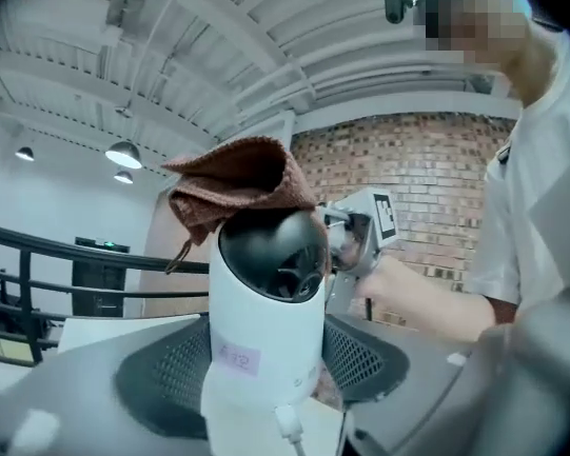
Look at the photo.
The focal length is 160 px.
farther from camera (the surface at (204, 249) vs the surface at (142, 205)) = the surface at (142, 205)
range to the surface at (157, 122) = 1.71 meters
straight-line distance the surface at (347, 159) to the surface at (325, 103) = 0.99 meters
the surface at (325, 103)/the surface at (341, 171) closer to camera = the surface at (341, 171)
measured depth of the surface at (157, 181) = 4.39 meters
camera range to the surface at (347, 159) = 1.16 meters
